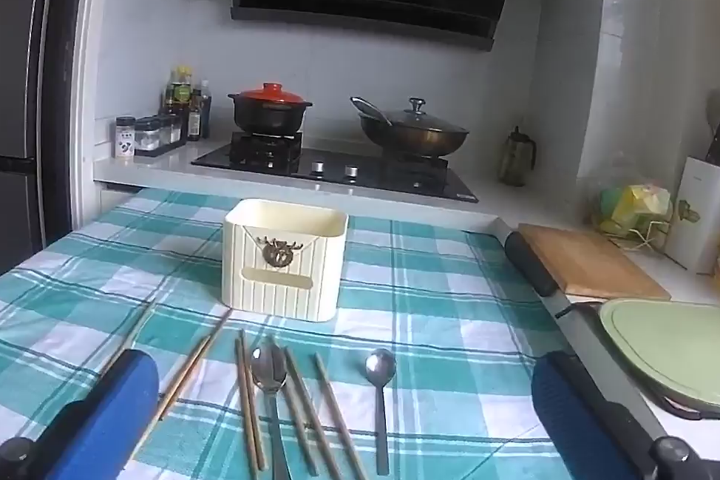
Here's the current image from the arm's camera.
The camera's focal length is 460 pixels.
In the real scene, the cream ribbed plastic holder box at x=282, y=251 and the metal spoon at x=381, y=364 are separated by 19.0 cm, point to point.
